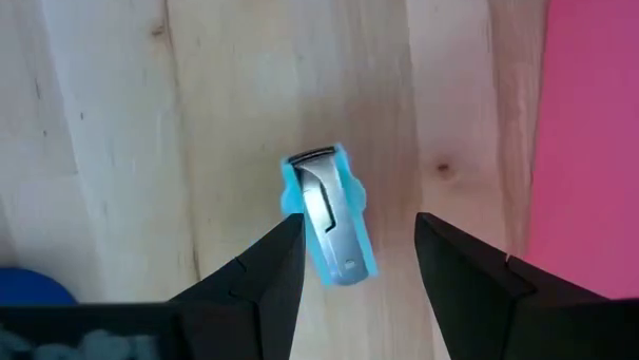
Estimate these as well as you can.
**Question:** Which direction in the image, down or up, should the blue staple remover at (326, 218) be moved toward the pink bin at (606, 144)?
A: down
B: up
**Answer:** B: up

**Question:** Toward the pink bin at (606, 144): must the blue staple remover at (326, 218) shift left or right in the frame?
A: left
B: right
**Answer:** B: right

